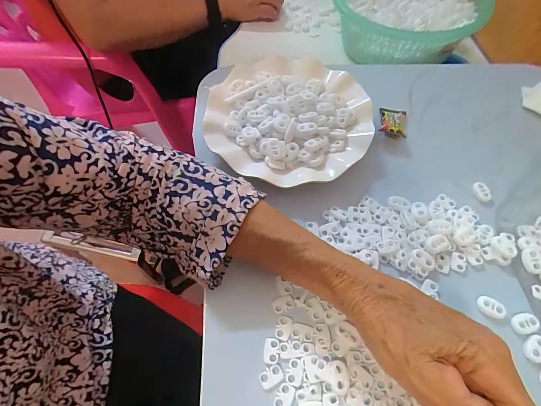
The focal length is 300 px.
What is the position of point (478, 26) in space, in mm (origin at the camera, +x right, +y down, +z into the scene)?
(304, -257, 432)

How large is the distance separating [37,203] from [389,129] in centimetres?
33.7

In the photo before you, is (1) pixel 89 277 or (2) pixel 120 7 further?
(2) pixel 120 7

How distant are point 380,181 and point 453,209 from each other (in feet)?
0.249

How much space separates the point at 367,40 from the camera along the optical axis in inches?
18.45

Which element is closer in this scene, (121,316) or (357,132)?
(357,132)

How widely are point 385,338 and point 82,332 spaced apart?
0.318 m

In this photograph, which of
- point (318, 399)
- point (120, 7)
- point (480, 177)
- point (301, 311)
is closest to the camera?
point (318, 399)

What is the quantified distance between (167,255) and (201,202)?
0.074 m

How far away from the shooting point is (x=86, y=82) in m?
0.762

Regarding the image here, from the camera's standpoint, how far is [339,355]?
0.235 m

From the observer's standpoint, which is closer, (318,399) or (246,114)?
(318,399)

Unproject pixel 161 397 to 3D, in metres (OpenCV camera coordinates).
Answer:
(-0.134, 0.240, 0.364)

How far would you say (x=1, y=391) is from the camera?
21.5cm

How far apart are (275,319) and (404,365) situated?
0.359 feet

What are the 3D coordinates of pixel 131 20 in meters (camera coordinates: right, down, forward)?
(-0.251, -0.327, 0.531)

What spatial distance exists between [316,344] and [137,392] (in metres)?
0.261

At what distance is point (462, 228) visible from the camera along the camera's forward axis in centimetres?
28.2

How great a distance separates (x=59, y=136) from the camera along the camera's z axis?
0.202 metres

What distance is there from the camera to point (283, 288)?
10.26 inches

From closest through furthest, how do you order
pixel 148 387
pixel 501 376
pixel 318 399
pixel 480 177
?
1. pixel 501 376
2. pixel 318 399
3. pixel 480 177
4. pixel 148 387

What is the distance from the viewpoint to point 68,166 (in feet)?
0.672

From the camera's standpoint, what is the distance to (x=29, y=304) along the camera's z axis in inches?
10.44
